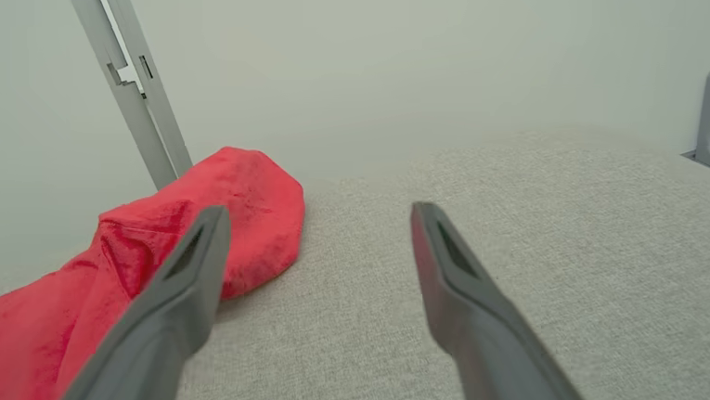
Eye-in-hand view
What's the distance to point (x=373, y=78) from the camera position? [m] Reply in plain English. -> Depth: 0.739 m.
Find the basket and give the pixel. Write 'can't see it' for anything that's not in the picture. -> can't see it
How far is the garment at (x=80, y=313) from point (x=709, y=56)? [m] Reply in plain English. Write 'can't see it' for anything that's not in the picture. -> I'd say 1.026 m.
